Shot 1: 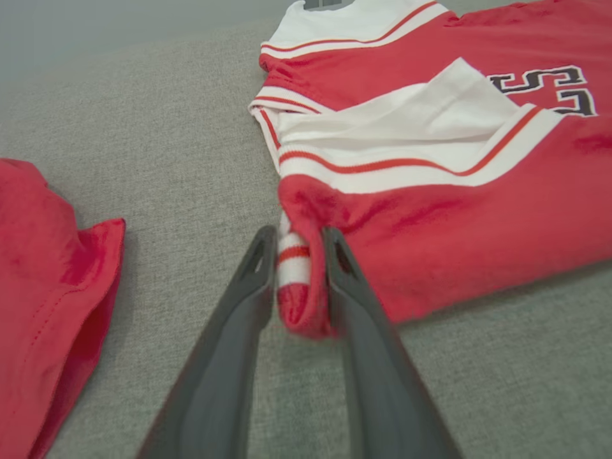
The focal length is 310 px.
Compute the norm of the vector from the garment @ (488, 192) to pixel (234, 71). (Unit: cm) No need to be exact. 20
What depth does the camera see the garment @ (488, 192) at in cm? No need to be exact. 15
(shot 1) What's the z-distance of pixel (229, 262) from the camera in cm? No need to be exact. 15
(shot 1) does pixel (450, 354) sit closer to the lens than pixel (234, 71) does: Yep.
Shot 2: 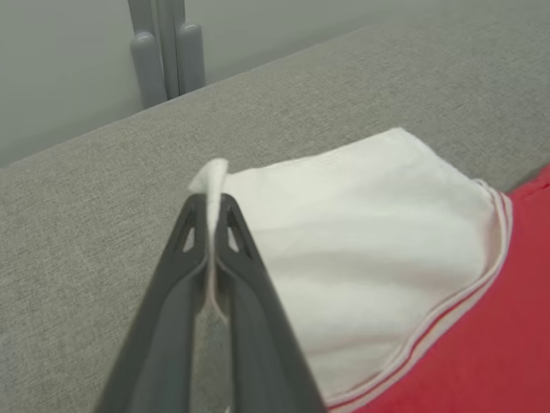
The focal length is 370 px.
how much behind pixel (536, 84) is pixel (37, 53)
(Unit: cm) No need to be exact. 7
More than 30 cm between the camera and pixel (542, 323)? Nope.
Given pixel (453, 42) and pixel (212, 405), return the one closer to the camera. pixel (212, 405)
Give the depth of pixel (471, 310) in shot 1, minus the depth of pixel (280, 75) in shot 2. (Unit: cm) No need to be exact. -17
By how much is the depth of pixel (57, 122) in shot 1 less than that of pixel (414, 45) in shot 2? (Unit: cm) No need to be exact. 12
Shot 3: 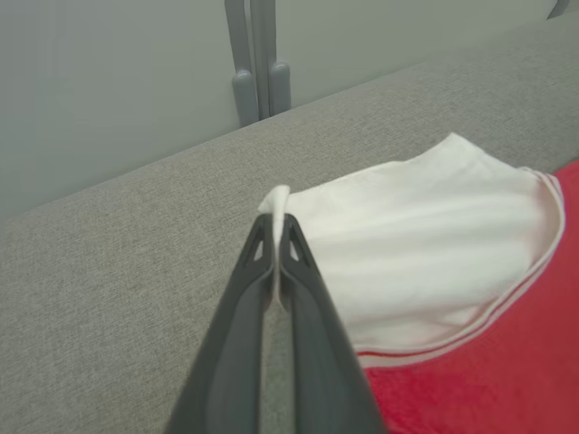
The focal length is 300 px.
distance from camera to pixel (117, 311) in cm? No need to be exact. 17
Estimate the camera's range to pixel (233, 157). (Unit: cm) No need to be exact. 24
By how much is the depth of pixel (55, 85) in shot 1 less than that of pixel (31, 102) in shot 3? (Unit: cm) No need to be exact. 10
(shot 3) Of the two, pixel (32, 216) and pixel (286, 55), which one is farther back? pixel (286, 55)
